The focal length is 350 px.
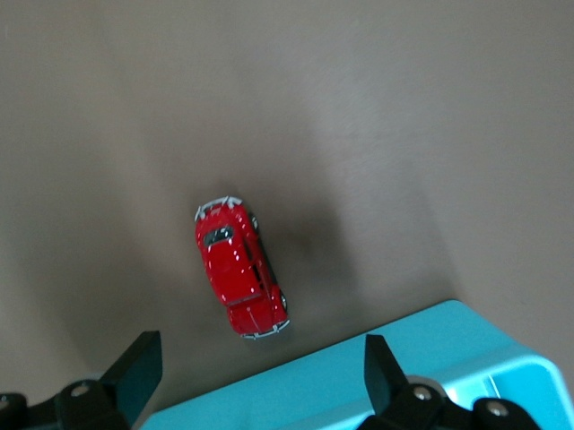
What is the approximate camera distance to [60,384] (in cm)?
32.0

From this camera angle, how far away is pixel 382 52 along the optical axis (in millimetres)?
252

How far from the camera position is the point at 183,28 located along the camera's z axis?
25.9 centimetres

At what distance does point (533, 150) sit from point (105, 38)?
335 mm

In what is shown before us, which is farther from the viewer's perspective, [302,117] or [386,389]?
[302,117]

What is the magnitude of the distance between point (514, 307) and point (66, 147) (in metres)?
0.385

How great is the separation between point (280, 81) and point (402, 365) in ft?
0.703

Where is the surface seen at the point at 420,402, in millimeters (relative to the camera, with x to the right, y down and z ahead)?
(38, 54, 100)

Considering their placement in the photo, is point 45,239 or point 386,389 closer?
point 386,389

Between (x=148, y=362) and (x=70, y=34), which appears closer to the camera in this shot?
(x=148, y=362)

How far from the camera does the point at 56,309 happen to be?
0.307 m

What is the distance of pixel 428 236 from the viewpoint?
272 millimetres

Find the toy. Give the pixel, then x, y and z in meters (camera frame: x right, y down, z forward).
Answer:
[240,278], at (-0.035, 0.045, 0.251)

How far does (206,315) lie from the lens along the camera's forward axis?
0.979ft

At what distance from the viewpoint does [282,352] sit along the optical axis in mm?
299

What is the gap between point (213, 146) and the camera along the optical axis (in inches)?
10.74

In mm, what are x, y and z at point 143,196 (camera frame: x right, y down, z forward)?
(-119, -16, 284)

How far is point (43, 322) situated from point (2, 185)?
0.412 ft
